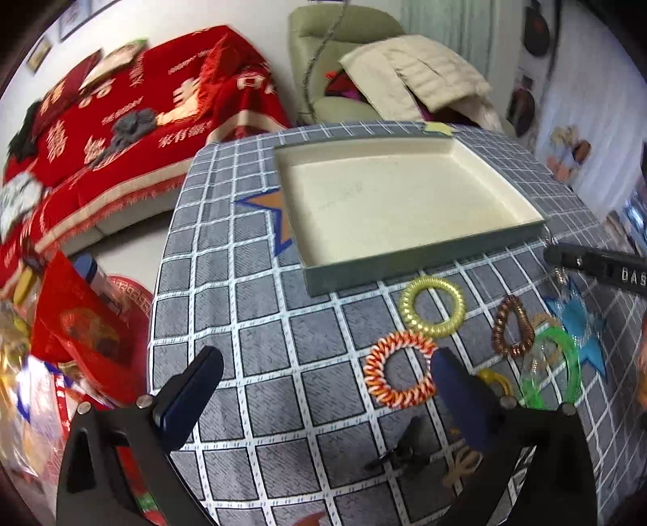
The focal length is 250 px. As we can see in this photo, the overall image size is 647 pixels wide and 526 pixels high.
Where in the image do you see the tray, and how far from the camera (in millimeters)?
(425,255), 187 millimeters

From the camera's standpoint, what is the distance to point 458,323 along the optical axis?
17.1 cm

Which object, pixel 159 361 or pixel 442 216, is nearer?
pixel 159 361

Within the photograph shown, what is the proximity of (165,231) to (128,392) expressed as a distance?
105.4 centimetres

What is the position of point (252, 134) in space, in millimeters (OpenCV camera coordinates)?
(-267, -509, 761)

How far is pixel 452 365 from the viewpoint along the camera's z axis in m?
0.085

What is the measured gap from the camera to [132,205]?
83.9cm

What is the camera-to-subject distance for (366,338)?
173 millimetres

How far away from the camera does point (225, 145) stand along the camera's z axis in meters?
0.384

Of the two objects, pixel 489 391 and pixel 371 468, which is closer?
pixel 489 391

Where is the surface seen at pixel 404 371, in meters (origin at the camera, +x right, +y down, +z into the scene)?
(0.054, 0.065, 0.157)

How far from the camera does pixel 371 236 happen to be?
23.0cm

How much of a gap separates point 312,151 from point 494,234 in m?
0.245

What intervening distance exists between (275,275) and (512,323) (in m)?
0.212

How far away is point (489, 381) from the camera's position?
0.140 metres

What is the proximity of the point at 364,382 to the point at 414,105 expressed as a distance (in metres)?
0.750

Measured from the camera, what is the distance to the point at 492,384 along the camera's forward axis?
0.140 metres

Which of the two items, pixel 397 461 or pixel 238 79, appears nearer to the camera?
pixel 397 461
